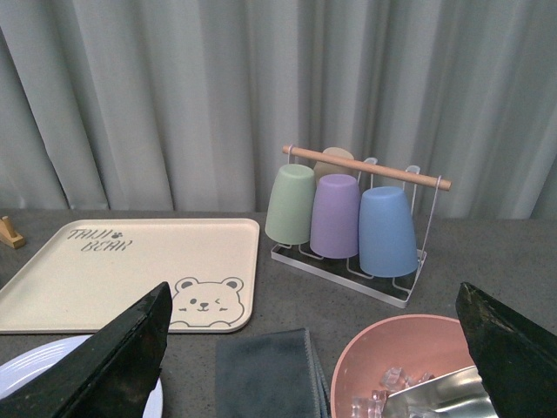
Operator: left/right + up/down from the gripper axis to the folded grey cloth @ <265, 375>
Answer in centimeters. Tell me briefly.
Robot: Shift 2 cm left and 29 cm down.
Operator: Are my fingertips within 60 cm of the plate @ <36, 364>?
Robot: Yes
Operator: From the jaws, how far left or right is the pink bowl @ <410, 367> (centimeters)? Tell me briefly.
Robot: Just about 13 cm right.
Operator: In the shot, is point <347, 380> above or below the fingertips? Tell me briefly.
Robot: Point <347, 380> appears below the fingertips in the shot.
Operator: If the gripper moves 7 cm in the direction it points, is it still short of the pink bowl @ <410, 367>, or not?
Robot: Yes
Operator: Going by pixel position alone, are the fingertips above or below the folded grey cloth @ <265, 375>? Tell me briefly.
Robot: In the image, the fingertips are above the folded grey cloth @ <265, 375>.
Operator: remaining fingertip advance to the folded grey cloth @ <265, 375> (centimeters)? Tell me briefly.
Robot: 17 cm along the approach axis.
